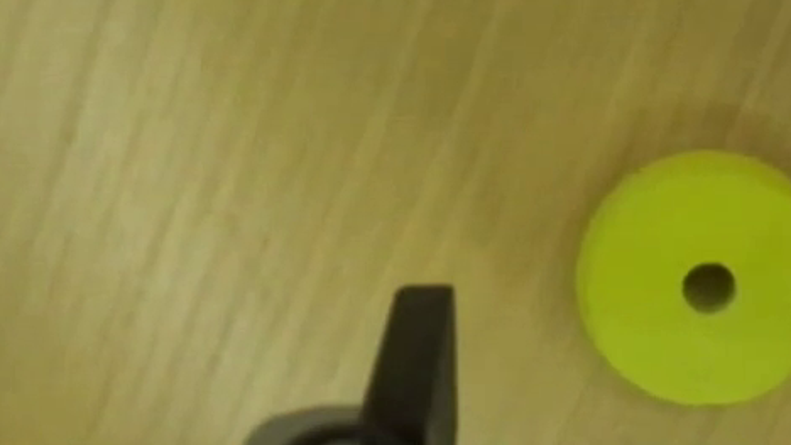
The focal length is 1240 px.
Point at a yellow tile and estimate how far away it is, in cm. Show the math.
Location: (710, 346)
Edge pixels: (706, 149), (706, 406)
Apparent span = 406 - 149 = 257 px
True span ≈ 3.7 cm
Depth = focal length * true span / apparent span = 1240 * 3.7 / 257 = 17.9 cm
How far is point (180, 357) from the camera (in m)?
0.19
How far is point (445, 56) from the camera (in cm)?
17.6
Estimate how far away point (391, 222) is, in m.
0.18
